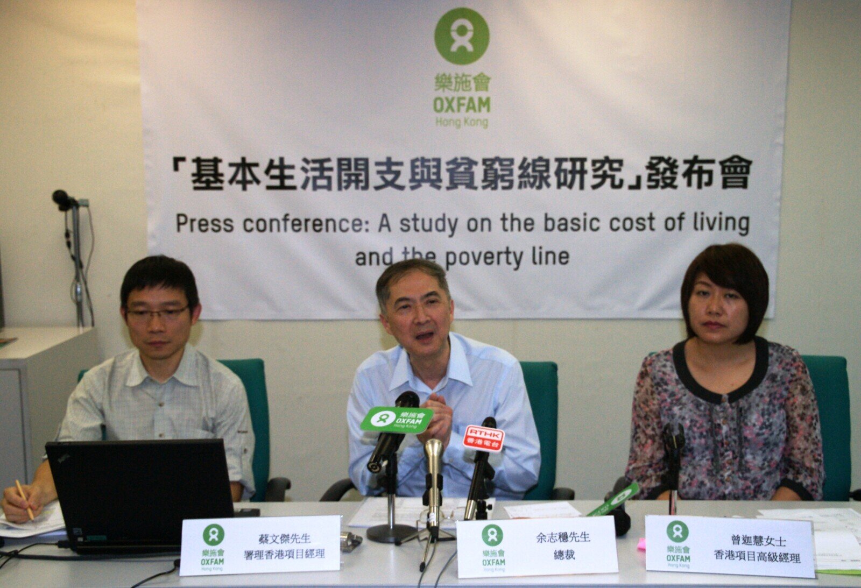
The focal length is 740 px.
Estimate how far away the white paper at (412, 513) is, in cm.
182.5
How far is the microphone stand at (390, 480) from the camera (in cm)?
164.9
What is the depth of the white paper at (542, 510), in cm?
181.4
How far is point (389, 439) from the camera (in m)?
1.451
